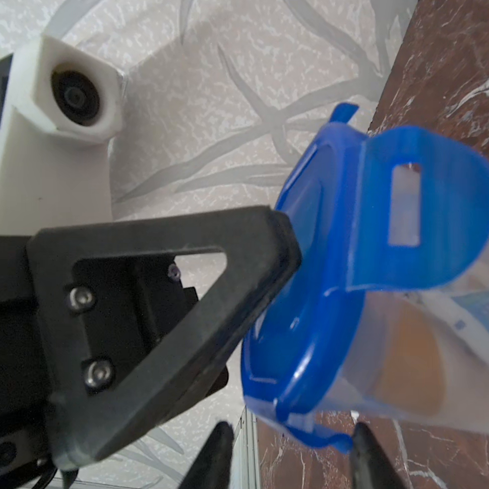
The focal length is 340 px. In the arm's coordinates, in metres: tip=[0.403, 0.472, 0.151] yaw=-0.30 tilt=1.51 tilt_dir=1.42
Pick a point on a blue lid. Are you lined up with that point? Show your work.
Blue lid: pixel (336, 193)
Where the gripper would land if lowered vertically: (289, 435)
Error right in the picture: about 0.056 m
Error up in the picture: about 0.029 m
Picture right, in the arm's axes = (cos(yaw), sin(yaw)) = (cos(-0.30), sin(-0.30)) = (0.955, -0.296)
Picture up, in the arm's axes = (-sin(yaw), cos(yaw)) = (0.296, 0.955)
Move = error right * picture right + error up * picture up = 0.056 * (0.955, -0.296) + 0.029 * (0.296, 0.955) = (0.062, 0.011) m
Target = tip + move = (0.403, 0.472) + (0.062, 0.011) = (0.465, 0.483) m
Distance to move = sqrt(0.062^2 + 0.011^2) = 0.063 m
Lined up (within 0.02 m)? 0.063 >= 0.02, so no
